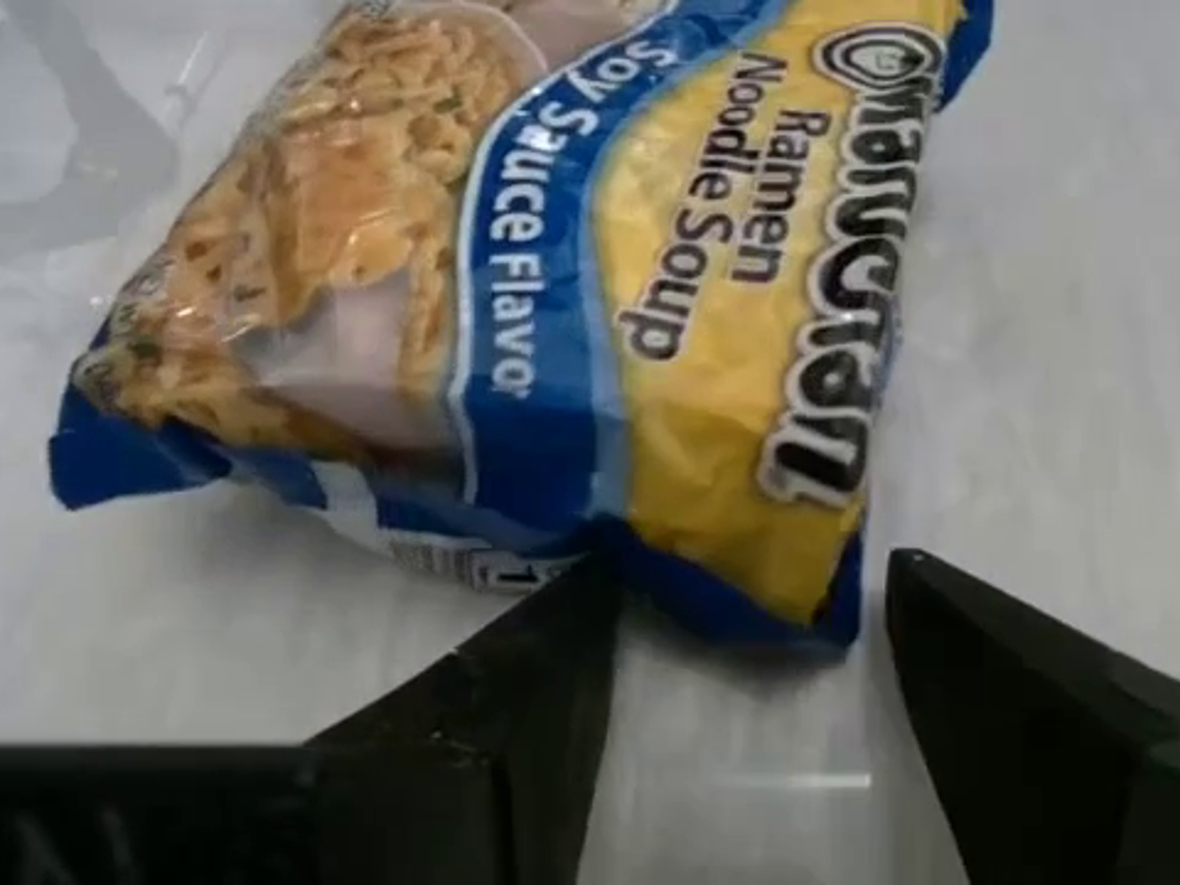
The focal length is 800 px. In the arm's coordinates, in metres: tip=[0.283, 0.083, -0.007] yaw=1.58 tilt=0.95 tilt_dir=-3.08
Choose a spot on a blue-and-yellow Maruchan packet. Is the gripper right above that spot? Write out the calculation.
Blue-and-yellow Maruchan packet: at (502, 320)
Where the gripper would land: (750, 581)
Error right in the picture ≈ -0.025 m
Error up in the picture ≈ 0.012 m
Picture right, in the arm's axes = (cos(yaw), sin(yaw)) = (cos(1.58), sin(1.58)) = (-0.009, 1.000)
Picture up, in the arm's axes = (-sin(yaw), cos(yaw)) = (-1.000, -0.009)
Move = error right × picture right + error up × picture up = -0.025 × (-0.009, 1.000) + 0.012 × (-1.000, -0.009) = (-0.012, -0.025) m
Target = tip + move = (0.283, 0.083) + (-0.012, -0.025) = (0.271, 0.058) m
Distance to move = √((-0.012)² + (-0.025)²) = 0.028 m
Lined up (within 0.02 m)? 0.028 ≥ 0.02, so no
